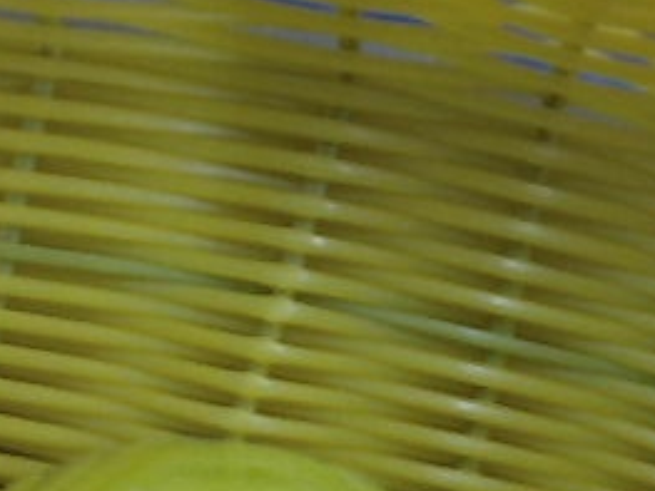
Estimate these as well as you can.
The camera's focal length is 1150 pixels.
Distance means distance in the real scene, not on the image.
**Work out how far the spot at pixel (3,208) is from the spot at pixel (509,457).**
8.3 centimeters.

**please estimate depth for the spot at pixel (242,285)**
17.1 centimeters.

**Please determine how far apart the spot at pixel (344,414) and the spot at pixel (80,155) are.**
5.4 centimeters.

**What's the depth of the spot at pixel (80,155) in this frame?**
17.2 centimeters.

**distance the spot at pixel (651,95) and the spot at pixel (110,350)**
8.7 centimeters.

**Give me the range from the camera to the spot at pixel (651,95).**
15.8 centimeters.

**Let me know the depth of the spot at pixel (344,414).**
16.8 centimeters.

